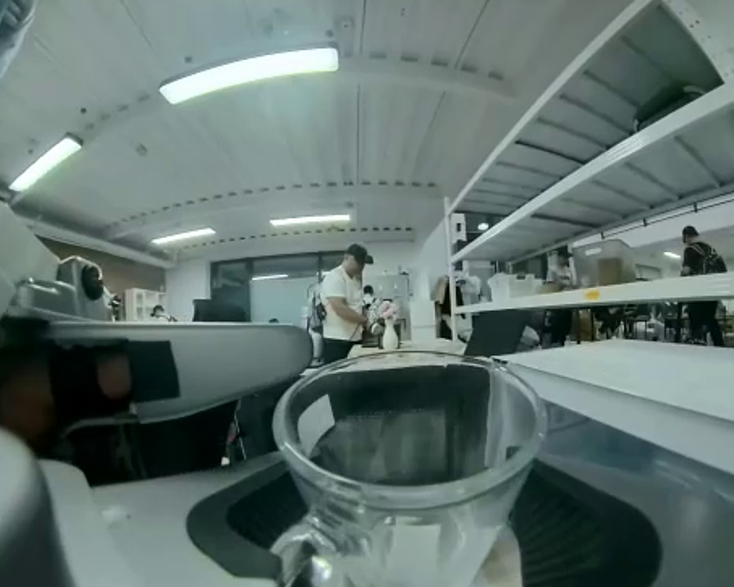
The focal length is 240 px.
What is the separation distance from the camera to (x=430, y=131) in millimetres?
2295

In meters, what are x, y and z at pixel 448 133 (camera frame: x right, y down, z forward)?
(0.769, -1.695, 2.279)

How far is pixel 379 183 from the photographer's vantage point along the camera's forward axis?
335.1 centimetres

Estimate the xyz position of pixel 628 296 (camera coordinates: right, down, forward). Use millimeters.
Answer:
(707, -22, 444)

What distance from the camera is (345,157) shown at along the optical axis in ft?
9.108

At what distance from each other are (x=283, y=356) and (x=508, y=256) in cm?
201.4

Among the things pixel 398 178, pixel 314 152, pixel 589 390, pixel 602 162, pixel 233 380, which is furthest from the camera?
pixel 398 178

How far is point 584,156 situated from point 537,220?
1.893ft

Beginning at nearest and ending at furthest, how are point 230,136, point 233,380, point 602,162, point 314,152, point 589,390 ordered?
point 233,380
point 589,390
point 602,162
point 230,136
point 314,152

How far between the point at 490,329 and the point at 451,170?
2.731 metres

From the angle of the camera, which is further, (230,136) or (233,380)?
(230,136)

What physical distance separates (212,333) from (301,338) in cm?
3.7

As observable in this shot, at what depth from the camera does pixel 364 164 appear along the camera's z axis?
9.576ft

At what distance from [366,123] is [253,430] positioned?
8.764 feet

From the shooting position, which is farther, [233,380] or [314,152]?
[314,152]

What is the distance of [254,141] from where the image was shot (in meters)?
2.362

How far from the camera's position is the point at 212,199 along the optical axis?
133.43 inches

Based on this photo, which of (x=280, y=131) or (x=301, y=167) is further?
(x=301, y=167)

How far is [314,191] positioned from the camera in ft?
11.305

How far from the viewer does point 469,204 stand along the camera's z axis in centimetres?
178.3

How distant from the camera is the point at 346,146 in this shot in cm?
257.1

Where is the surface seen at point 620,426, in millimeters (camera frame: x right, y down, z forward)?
(170, 86, 96)

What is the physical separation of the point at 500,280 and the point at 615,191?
1086 mm
